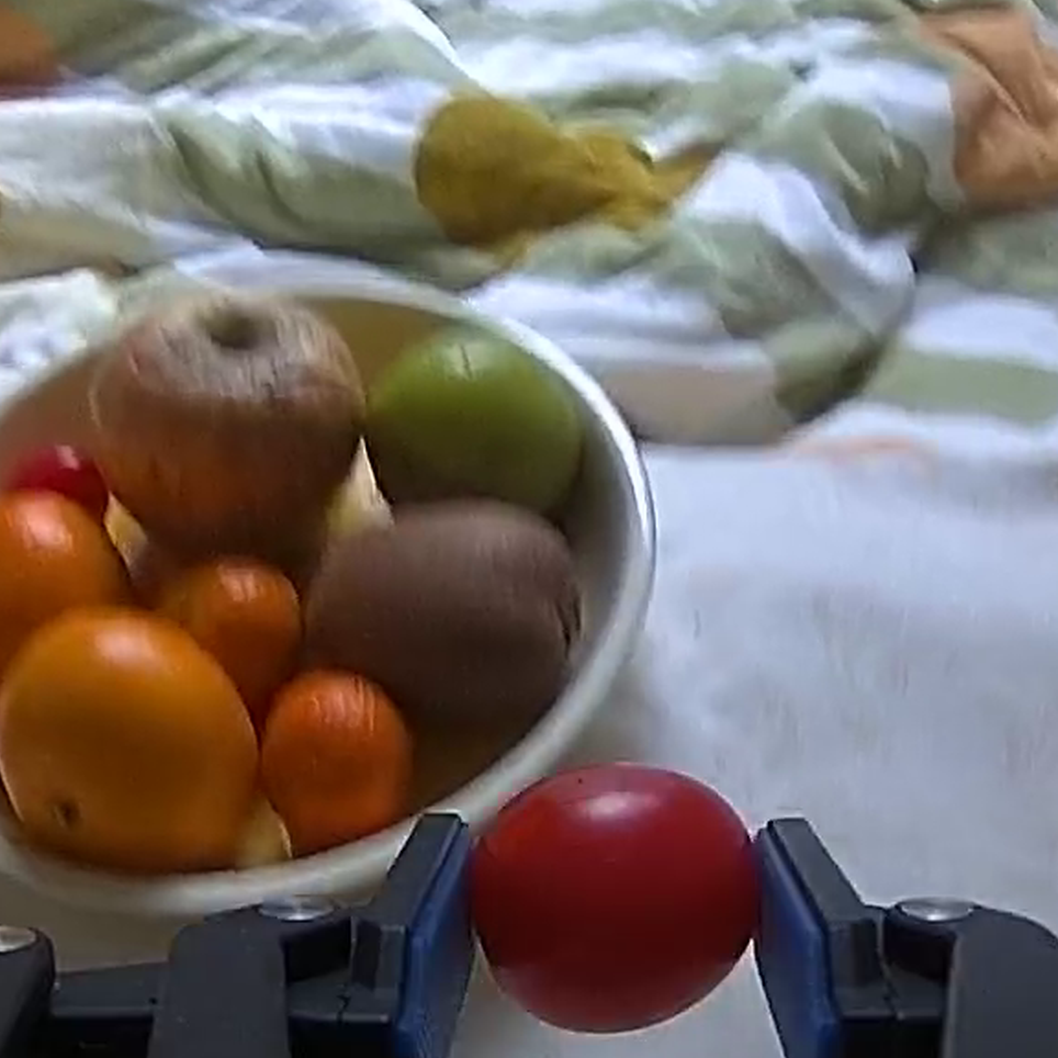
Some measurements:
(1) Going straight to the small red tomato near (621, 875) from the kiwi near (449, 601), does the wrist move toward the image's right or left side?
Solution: right
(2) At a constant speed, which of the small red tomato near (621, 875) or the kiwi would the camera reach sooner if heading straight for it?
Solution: the small red tomato
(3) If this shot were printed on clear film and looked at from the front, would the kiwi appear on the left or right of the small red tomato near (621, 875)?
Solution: left
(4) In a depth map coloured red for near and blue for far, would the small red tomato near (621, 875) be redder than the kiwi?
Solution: yes
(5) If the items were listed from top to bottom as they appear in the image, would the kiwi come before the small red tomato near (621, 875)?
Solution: yes
